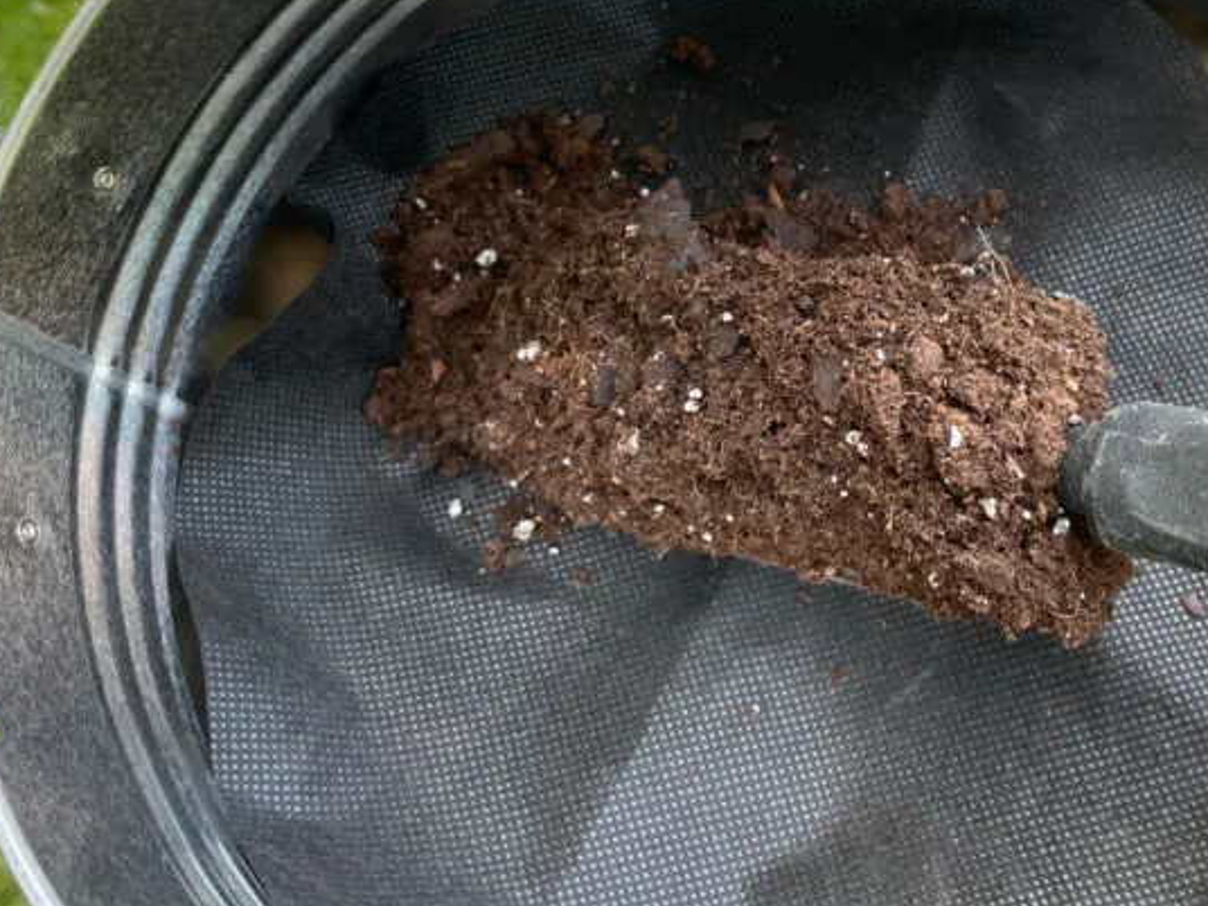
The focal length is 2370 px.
> Checking: how far is point x=913, y=107 from the pile of soil on fabric near x=751, y=372? In m, please. Answer in a sentence.
It's about 0.084 meters.
> From the camera, how far is the fabric liner in bucket near x=751, y=715? In m, please. Tell me briefly.
Close to 0.452 meters.
> How far is the pile of soil on fabric near x=751, y=372 from me, looking through this camera? In m, please. Tell me briefly.
Roughly 0.418 meters.
> Distance of point x=244, y=866 relative to the fabric liner in bucket near x=751, y=715? In m, please. Answer in a sentence.
It's about 0.097 meters.
> How far is point x=244, y=866 from me, looking through this camera? In m, please. Answer in a sentence.
It's about 0.433 meters away.
> Looking at this photo, what's the depth of point x=587, y=228? In m, please. Tell me briefly.
Approximately 0.449 meters.
> Quick one: depth of point x=546, y=111? In m, please. Tell me briefly.
0.471 meters, roughly.
> depth from camera for point x=913, y=107
In m, please. Tell me briefly.
0.479 meters.
